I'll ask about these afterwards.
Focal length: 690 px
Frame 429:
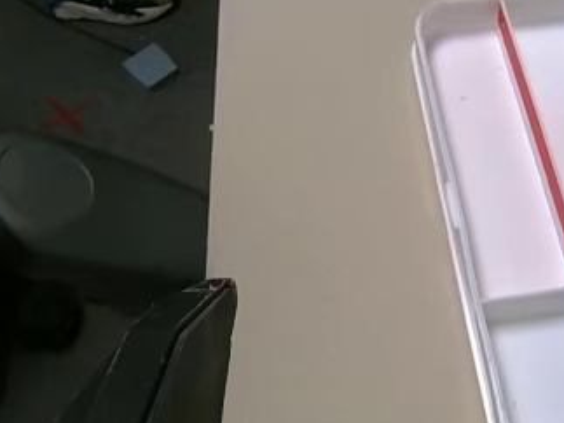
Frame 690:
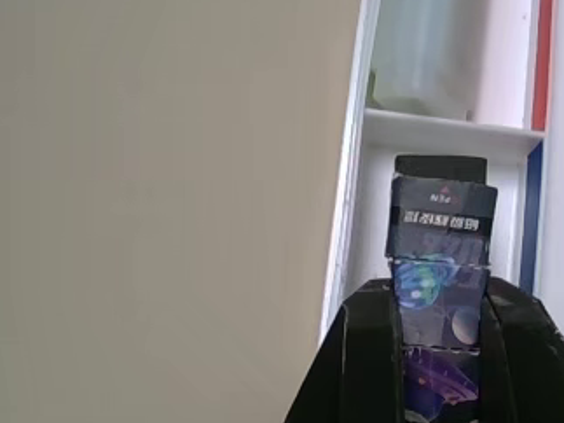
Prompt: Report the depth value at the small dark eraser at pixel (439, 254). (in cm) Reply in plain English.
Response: Close to 10.6 cm.

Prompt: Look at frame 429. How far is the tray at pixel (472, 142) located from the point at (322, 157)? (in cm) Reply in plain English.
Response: Best guess: 5.6 cm.

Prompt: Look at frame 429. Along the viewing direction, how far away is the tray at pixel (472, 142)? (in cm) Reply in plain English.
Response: Roughly 25.1 cm from the viewpoint.

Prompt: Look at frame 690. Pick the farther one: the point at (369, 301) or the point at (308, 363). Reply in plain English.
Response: It's the point at (308, 363).

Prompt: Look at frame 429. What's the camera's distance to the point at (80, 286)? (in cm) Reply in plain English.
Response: The camera is 45.8 cm from the point at (80, 286).

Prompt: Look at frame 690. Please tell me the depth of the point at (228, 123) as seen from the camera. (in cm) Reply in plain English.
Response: 14.9 cm, roughly.

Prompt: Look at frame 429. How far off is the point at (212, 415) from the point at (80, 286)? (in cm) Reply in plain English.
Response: Roughly 36.7 cm in a straight line.

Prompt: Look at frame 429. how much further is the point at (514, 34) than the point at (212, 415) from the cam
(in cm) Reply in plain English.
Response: by 16.9 cm

